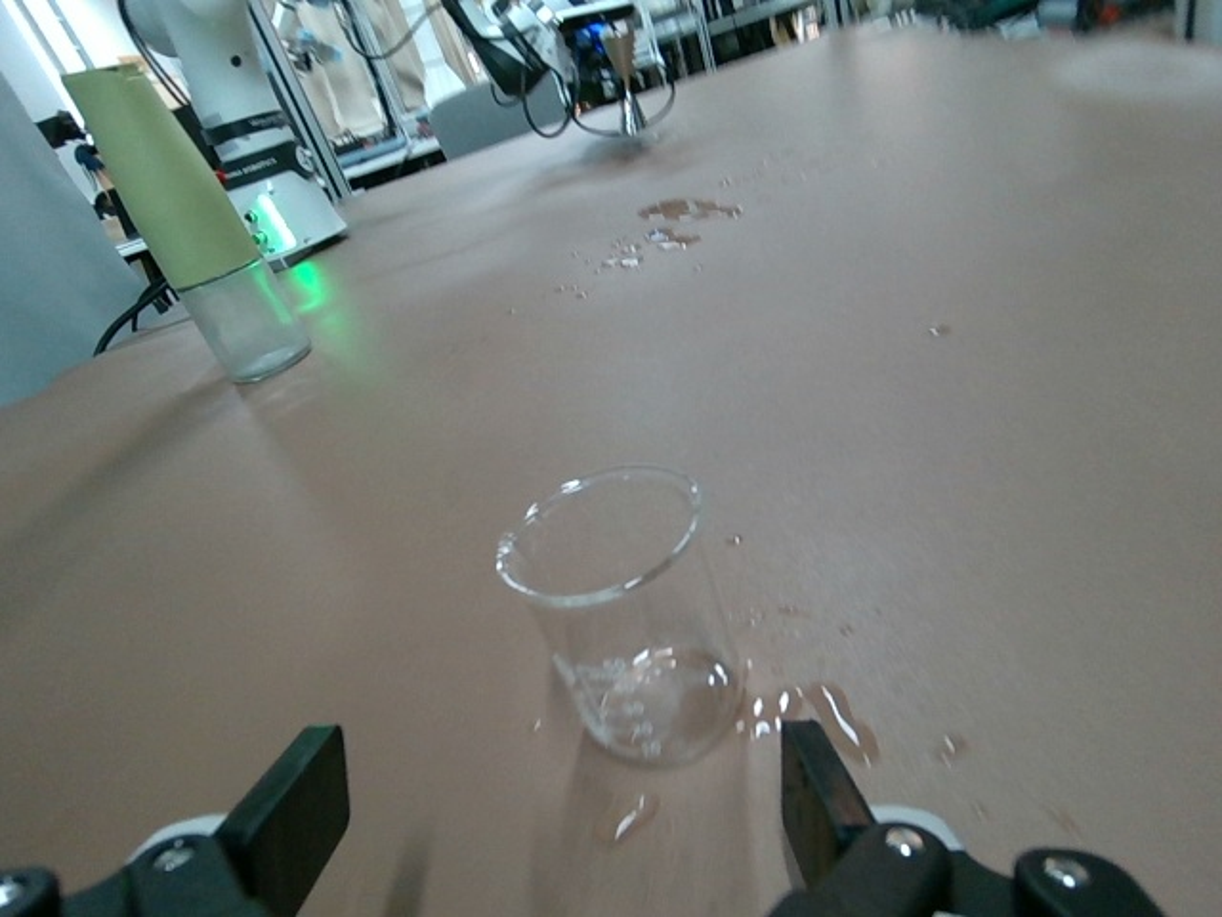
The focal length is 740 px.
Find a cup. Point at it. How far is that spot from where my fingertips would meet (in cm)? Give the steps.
Where the fingertips would meet: pixel (566, 730), depth ≈ 16.4 cm
Cup: pixel (663, 660), depth ≈ 21.7 cm
Ahead = object depth − fingertip depth = 21.7 − 16.4 = 5.3 cm
Right of the fingertips ≈ 2.5 cm
Down from the fingertips ≈ -0.1 cm
Straight-line distance = √(ahead² + right² + down²) = √(5.3² + 2.5² + (-0.1)²) = 5.9 cm
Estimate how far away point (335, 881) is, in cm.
18.8
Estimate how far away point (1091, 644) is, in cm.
17.9
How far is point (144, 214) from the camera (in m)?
0.529
